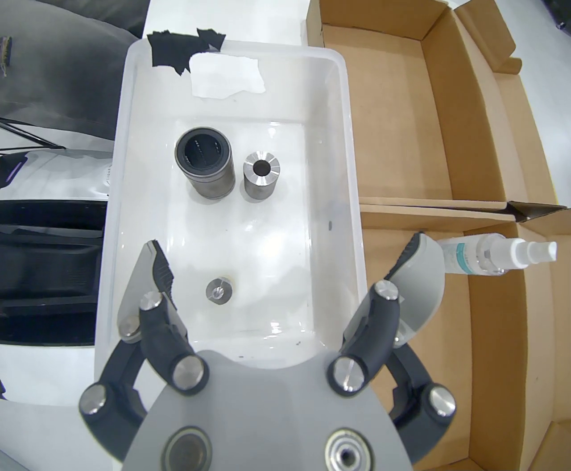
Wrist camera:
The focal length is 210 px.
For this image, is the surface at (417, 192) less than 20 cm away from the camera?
no

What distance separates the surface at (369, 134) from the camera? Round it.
30 cm

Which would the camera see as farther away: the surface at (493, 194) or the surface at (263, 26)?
the surface at (263, 26)

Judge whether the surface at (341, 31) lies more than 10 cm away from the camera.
yes

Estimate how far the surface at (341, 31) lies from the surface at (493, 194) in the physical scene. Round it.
33 cm

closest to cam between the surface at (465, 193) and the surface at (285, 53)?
the surface at (285, 53)

